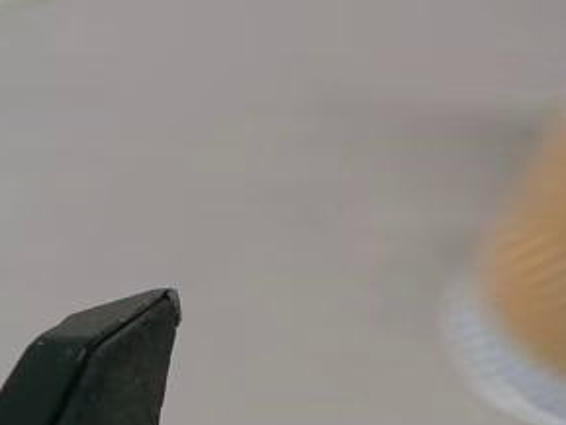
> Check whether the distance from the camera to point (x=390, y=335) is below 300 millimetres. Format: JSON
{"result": true}
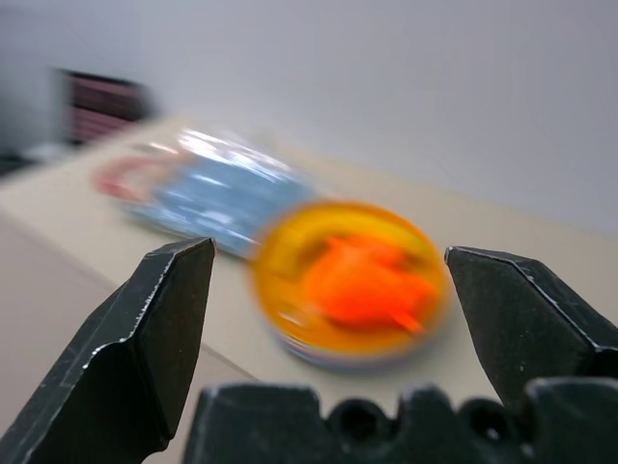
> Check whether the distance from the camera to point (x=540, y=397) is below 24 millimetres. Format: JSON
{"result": false}
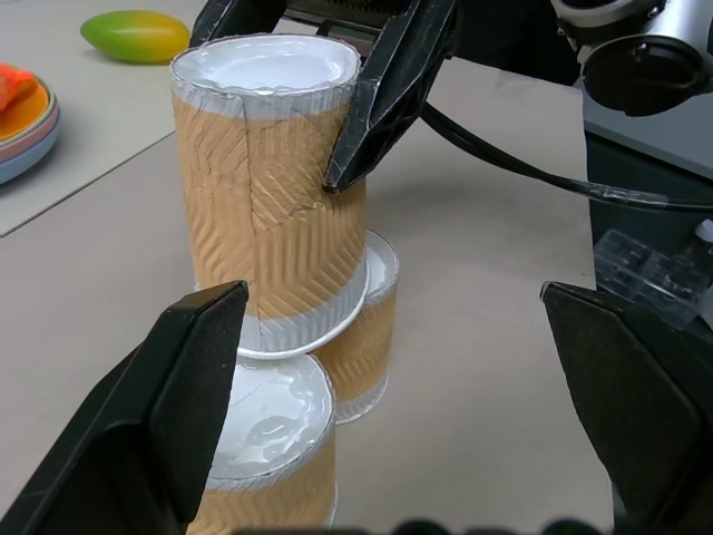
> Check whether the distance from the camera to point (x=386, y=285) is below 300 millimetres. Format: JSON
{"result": true}
